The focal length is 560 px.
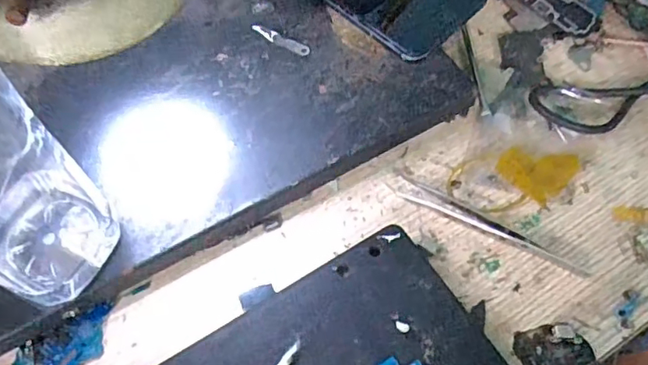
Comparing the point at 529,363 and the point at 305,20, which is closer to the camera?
the point at 529,363

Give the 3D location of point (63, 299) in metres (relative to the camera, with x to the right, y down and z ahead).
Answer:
(-0.127, 0.057, 0.276)

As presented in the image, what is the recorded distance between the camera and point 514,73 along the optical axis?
364 millimetres

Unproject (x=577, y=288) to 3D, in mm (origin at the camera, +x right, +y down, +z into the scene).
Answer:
(135, 56, 301)

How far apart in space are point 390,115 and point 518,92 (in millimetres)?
90

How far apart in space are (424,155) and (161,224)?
0.522 ft

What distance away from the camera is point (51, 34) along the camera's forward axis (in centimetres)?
18.9

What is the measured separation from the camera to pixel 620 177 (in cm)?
33.1

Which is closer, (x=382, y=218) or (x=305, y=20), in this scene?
(x=382, y=218)

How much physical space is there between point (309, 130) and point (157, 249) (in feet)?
0.351

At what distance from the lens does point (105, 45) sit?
198mm

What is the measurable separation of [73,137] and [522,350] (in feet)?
0.910

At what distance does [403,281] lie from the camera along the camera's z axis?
288 mm

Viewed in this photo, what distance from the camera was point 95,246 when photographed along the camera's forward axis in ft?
0.936

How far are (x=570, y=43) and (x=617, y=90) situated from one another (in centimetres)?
4.5

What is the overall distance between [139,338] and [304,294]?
9.1 centimetres

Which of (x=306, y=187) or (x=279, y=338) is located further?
(x=306, y=187)

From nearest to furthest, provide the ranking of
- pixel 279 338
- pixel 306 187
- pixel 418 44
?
pixel 279 338, pixel 306 187, pixel 418 44

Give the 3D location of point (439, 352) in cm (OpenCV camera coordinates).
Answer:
(5.5, 8.2, 27.0)

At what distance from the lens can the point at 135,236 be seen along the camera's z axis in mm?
294

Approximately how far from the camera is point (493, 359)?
0.270 m

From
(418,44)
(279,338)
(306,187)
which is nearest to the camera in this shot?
(279,338)

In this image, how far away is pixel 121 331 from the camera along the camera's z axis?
0.973 ft
